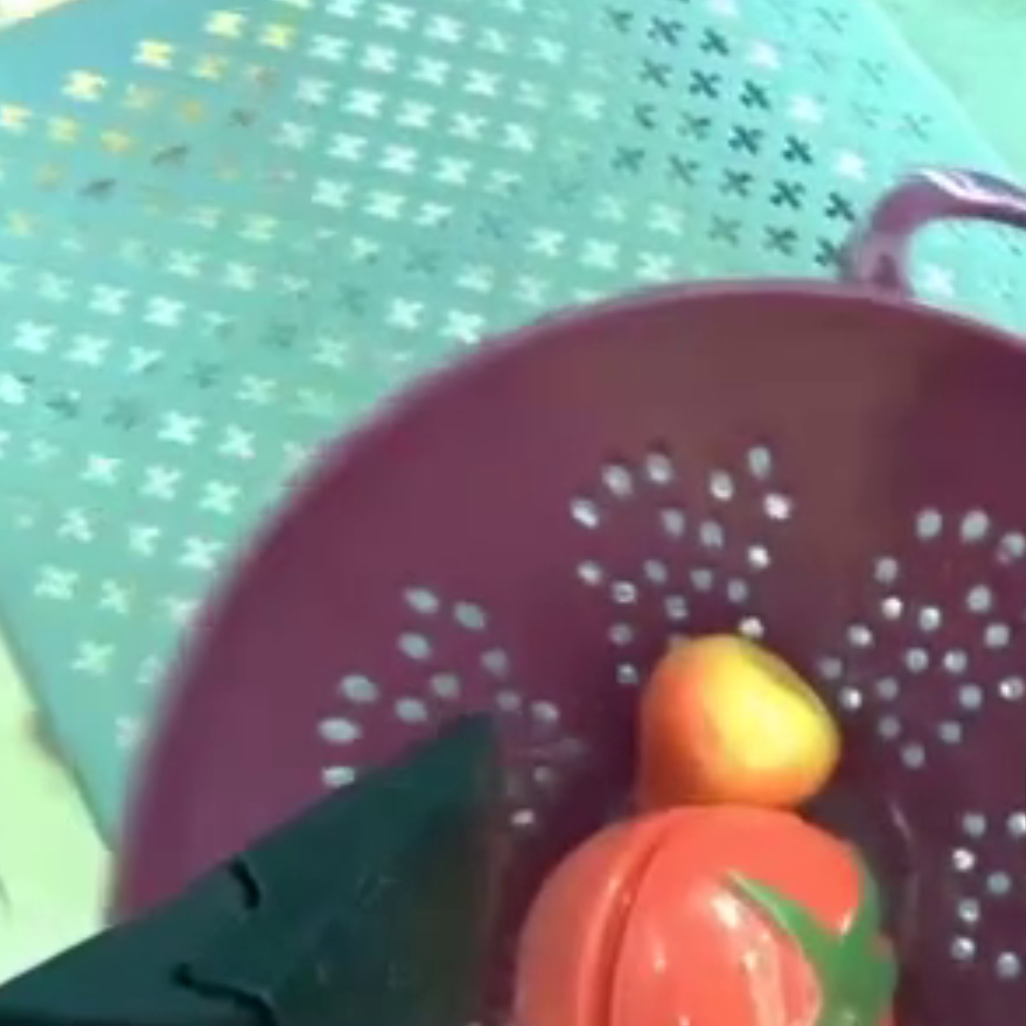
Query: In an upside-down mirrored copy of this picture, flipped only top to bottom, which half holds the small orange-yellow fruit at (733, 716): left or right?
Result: right
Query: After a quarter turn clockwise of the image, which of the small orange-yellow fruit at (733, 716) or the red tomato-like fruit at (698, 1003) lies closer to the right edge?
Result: the small orange-yellow fruit
